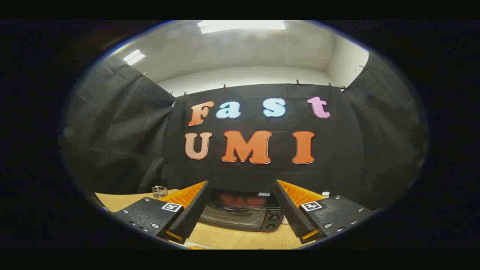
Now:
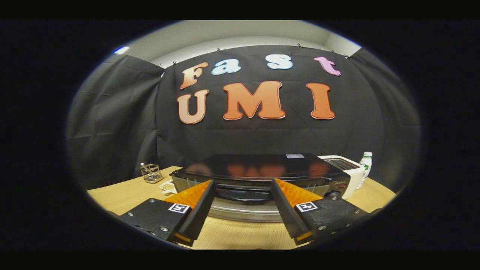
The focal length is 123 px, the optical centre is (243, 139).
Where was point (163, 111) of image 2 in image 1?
[171, 142]
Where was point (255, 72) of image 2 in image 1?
[251, 119]
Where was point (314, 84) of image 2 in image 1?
[300, 133]
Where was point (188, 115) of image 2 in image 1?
[193, 151]
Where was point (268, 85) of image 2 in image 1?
[260, 135]
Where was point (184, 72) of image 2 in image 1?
[193, 108]
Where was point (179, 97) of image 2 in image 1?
[186, 134]
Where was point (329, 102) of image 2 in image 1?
[311, 149]
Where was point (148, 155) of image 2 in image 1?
[154, 176]
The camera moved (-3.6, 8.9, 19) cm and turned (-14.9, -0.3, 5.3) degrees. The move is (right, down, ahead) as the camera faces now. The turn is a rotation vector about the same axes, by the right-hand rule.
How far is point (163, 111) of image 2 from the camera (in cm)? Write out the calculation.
Same point in image 1: (171, 142)
Lens distortion: too large to triangulate
Depth by eye ≈ 80.8 cm
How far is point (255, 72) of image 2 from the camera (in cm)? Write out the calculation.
Same point in image 1: (251, 119)
Lens distortion: too large to triangulate
Depth by eye ≈ 66.4 cm
